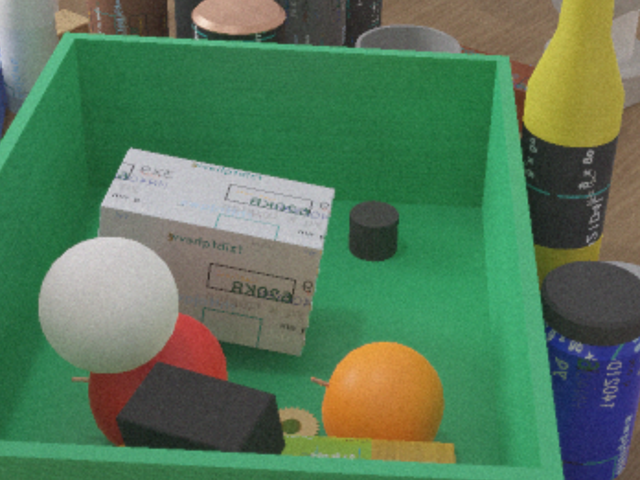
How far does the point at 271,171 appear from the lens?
889 mm

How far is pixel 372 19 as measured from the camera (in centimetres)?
106.1

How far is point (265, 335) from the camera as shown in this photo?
727 mm

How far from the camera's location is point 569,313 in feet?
2.00

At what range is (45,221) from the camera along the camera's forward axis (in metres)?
0.80

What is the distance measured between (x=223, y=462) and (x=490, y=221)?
0.36 m

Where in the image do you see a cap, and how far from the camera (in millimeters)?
(374, 230), 821 millimeters

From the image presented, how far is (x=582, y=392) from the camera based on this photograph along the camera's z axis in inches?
24.60

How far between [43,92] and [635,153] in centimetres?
46.2

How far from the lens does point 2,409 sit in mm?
711

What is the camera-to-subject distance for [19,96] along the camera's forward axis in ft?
3.26

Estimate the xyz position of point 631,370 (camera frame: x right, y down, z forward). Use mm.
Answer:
(157, 66, 622)

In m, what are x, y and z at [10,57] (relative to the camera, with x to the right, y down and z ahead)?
(-0.239, -0.141, 0.976)
